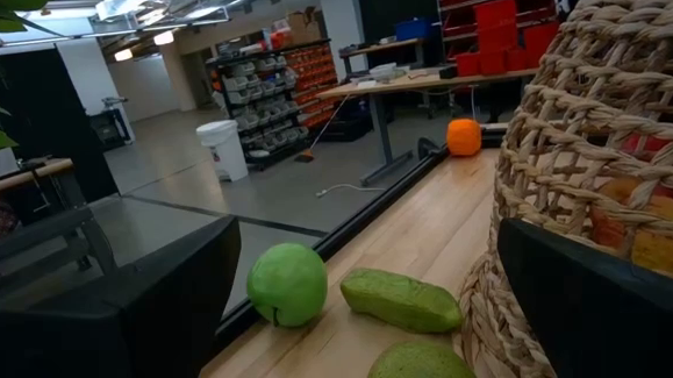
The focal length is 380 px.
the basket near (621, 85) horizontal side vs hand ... Right
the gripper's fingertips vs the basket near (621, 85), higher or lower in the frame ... Lower
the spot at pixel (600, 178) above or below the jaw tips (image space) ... Above
